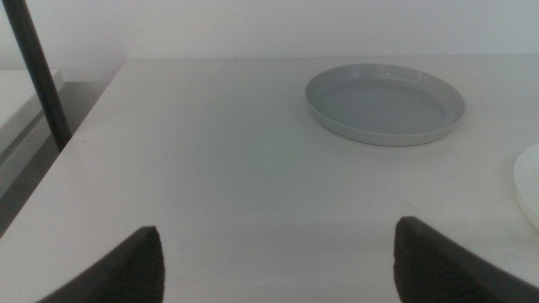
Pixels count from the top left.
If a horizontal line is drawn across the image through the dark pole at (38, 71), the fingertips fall below it.
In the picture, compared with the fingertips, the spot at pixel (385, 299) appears lower.
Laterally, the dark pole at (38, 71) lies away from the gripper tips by 24.3 centimetres left.
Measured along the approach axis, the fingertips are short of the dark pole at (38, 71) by 30.4 centimetres.
